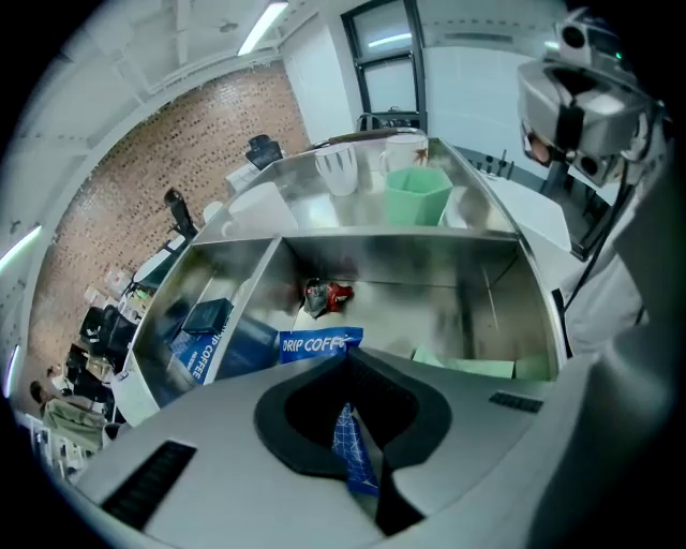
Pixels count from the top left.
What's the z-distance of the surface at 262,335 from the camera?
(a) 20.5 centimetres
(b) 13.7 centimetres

b

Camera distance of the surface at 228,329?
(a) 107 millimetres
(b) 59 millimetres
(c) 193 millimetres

a

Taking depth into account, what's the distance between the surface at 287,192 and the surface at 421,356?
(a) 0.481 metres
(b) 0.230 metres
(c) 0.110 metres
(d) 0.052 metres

a

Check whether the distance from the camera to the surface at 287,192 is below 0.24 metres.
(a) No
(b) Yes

a

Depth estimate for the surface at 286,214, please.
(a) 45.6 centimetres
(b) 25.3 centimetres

b

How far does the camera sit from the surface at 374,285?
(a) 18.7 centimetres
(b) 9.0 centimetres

a

